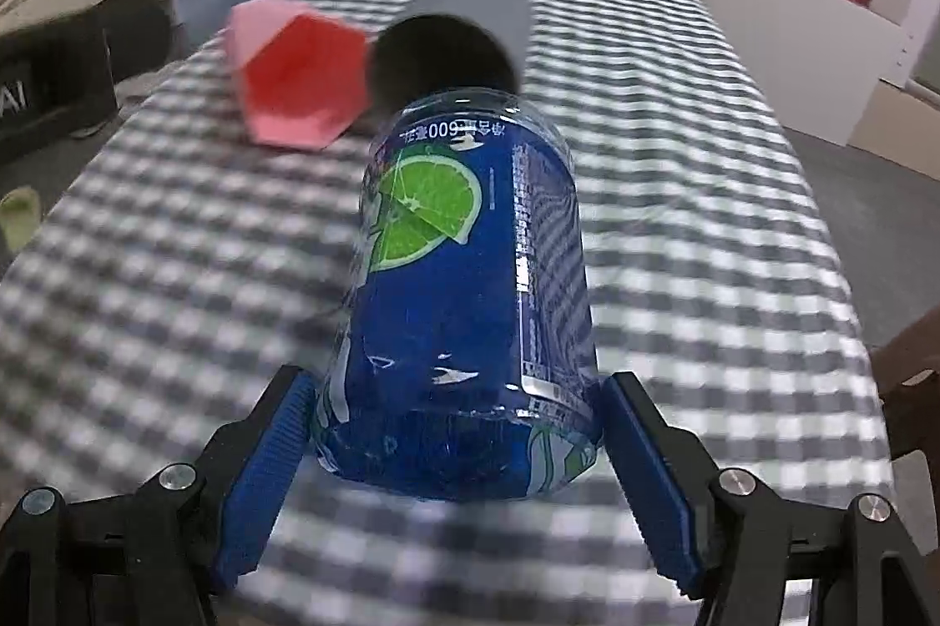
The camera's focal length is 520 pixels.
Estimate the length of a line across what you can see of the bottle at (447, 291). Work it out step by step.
Physical size ≈ 5.5 cm
Edge pixels: (353, 271), (591, 322)
Size in pixels = √((591 - 353)² + (322 - 271)²) = 243 px
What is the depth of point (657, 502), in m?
0.076
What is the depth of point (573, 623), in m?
0.110
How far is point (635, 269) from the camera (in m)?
0.196
